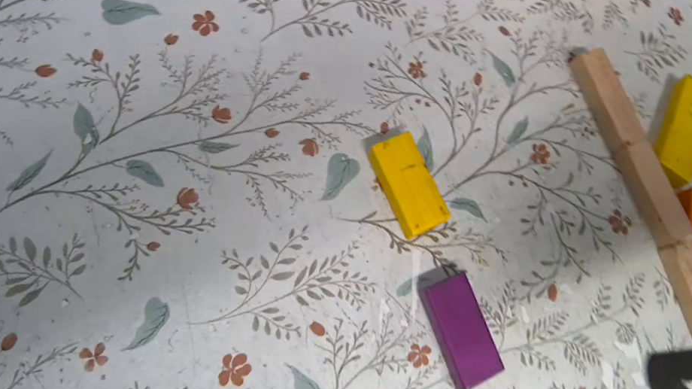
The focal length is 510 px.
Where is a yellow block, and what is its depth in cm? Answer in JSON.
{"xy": [407, 182], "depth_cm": 31.6}
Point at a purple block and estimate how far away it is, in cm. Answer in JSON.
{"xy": [456, 317], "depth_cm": 29.8}
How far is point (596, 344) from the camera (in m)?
0.335
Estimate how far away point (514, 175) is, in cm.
35.6
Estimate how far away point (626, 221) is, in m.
0.371
